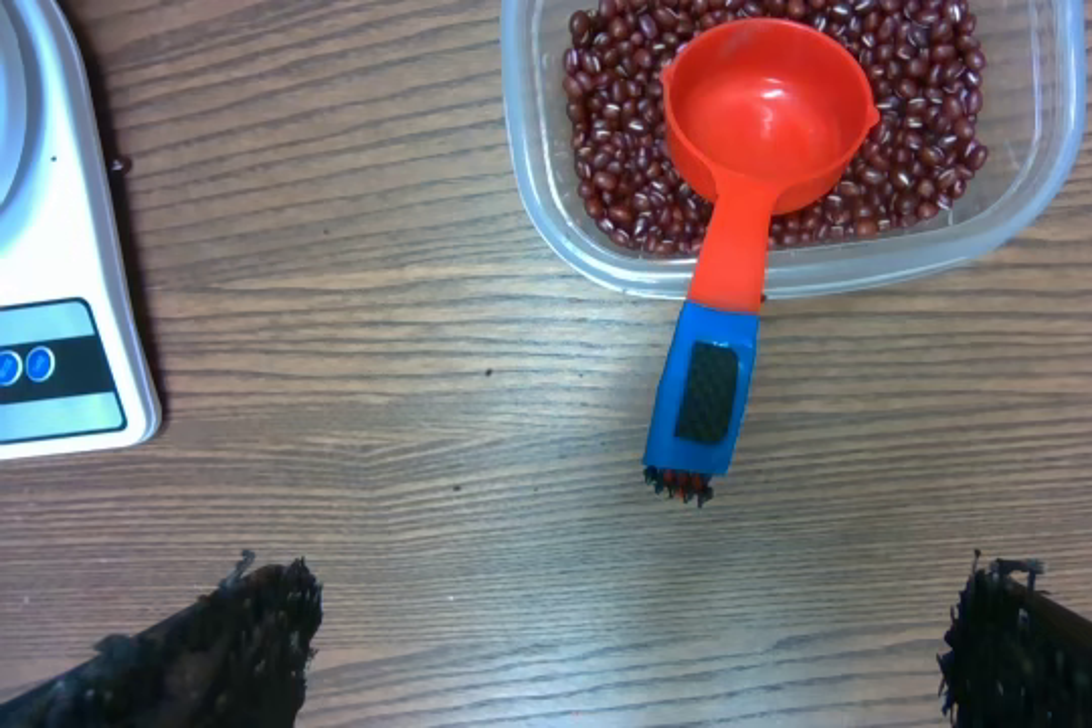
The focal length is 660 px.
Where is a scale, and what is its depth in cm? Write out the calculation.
Position in the image: (77, 395)
Opposite edges: (79, 55), (79, 449)
Size in pixels = 449 - 55 = 394 px
Real size: about 15.7 cm
Distance = focal length * real size / size in pixels = 660 * 15.7 / 394 = 26.3 cm
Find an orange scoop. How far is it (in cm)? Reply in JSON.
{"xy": [771, 110], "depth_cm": 22.5}
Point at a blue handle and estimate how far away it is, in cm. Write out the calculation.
Position in the image: (712, 326)
Opposite edges: (687, 470), (719, 311)
Size in pixels = sqrt((719 - 687)^2 + (470 - 311)^2) = 162 px
Real size: about 4.3 cm
Distance = focal length * real size / size in pixels = 660 * 4.3 / 162 = 17.5 cm
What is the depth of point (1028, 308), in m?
0.25
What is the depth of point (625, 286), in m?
0.19
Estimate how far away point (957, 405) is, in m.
0.26
